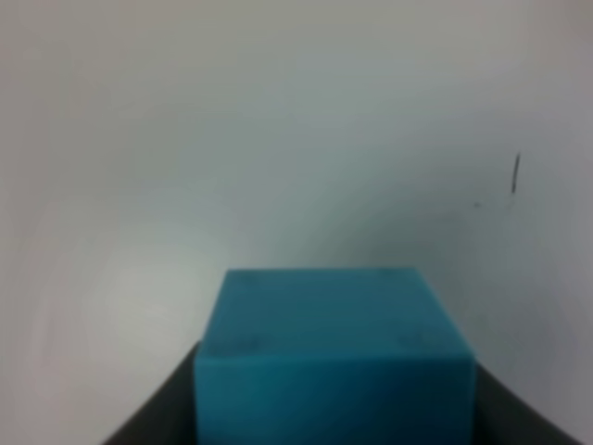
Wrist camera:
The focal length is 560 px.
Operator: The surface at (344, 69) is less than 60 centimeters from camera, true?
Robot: yes
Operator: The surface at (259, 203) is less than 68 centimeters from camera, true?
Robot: yes
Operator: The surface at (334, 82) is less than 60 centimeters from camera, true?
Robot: yes
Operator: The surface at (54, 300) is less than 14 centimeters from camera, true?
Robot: no
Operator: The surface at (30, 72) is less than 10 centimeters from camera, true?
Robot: no
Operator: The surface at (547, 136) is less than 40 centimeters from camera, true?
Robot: yes
